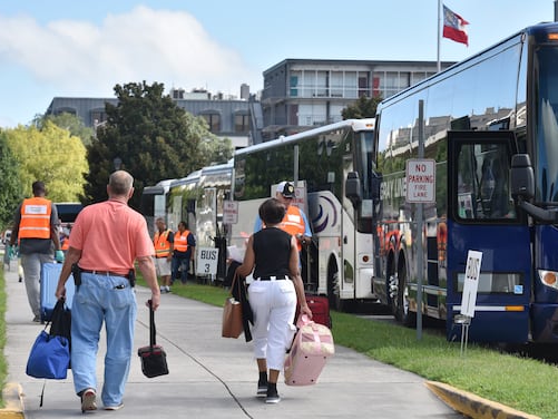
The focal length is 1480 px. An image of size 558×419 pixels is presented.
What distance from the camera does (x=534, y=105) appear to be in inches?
646

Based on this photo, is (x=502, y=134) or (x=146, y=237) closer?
(x=146, y=237)

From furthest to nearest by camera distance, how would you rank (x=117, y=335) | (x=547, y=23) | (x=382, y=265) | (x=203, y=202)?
1. (x=203, y=202)
2. (x=382, y=265)
3. (x=547, y=23)
4. (x=117, y=335)

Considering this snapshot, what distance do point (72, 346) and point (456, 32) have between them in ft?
139

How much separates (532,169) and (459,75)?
12.4ft

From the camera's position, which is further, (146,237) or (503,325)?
(503,325)

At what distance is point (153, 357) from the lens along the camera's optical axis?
37.8 ft

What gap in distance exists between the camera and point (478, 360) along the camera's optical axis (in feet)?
49.0

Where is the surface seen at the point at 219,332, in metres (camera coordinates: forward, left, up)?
(19.97, 0.79, -1.66)

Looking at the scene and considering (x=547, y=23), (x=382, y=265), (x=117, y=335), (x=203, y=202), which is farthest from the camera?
(x=203, y=202)

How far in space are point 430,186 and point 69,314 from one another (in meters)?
7.22

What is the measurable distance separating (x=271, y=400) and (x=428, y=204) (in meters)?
8.40

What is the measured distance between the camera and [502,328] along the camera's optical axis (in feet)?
54.7

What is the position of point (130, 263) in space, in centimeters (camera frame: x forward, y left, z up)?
(1126, 112, -41)

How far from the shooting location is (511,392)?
11.8m

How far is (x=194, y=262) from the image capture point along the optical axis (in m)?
47.0

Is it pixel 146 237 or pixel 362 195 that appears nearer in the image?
pixel 146 237

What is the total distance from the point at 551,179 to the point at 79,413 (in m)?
7.08

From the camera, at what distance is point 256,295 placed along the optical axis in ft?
39.7

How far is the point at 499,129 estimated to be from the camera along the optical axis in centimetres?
1755

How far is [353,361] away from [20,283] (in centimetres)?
2405

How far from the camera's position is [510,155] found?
17.1 meters

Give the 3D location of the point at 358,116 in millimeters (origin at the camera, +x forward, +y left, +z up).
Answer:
(74392, -3972, 4672)
